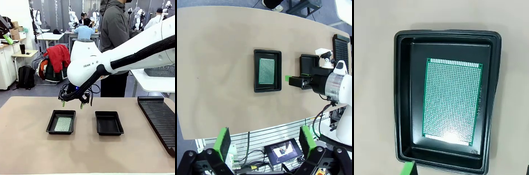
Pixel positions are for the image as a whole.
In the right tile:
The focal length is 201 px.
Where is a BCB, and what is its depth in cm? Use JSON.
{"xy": [453, 106], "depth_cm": 28.4}
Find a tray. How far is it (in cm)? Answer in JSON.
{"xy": [400, 96], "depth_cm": 27.0}
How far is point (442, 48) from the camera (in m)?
0.266
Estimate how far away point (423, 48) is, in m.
0.271
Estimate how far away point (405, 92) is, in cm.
28.0
